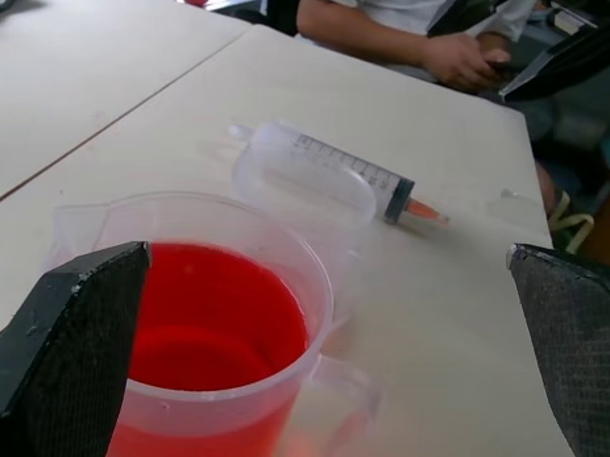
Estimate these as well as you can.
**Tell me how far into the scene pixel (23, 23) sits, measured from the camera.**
around 51.7 centimeters

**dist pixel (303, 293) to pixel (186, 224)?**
around 5.3 centimeters

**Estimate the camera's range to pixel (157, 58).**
around 52.9 centimeters

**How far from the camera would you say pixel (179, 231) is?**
around 20.1 centimeters

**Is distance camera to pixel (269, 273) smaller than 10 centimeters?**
no

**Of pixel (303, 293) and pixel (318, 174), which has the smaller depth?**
pixel (303, 293)

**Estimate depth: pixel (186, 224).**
around 19.9 centimeters

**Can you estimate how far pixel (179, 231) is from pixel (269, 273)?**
around 3.9 centimeters

